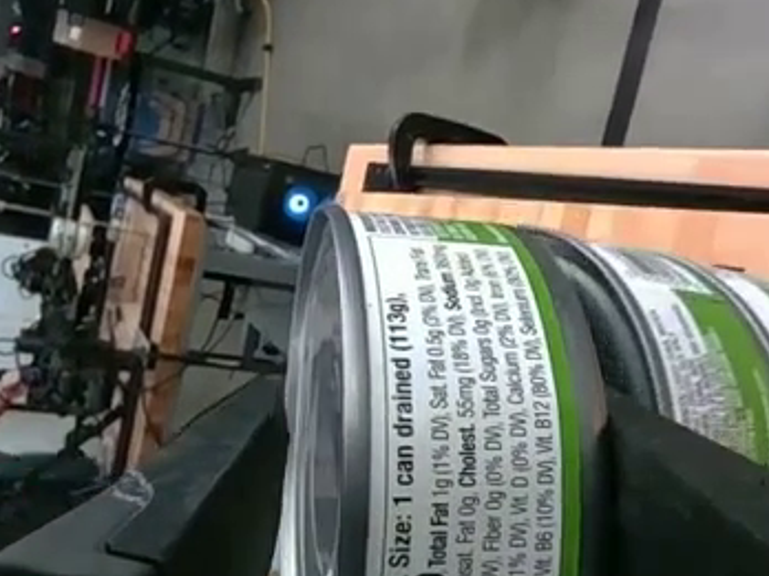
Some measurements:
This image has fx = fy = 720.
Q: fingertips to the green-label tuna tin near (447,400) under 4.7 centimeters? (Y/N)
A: Y
